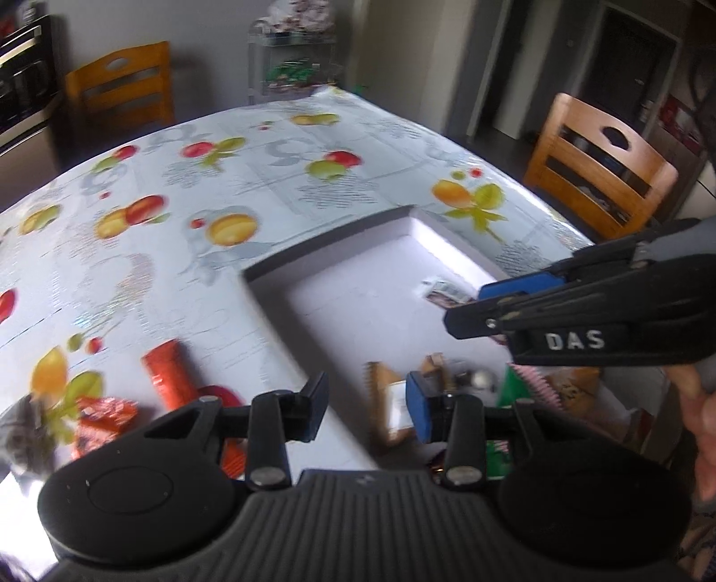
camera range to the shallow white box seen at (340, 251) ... 12.1 inches.
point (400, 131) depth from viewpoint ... 20.3 inches.
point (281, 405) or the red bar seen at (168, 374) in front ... Point (281, 405).
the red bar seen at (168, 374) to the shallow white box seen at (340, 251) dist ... 7.3 inches.
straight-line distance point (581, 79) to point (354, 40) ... 116.7 inches.
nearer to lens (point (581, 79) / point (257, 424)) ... Point (257, 424).
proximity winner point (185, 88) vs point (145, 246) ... Point (145, 246).
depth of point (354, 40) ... 52.9 inches.
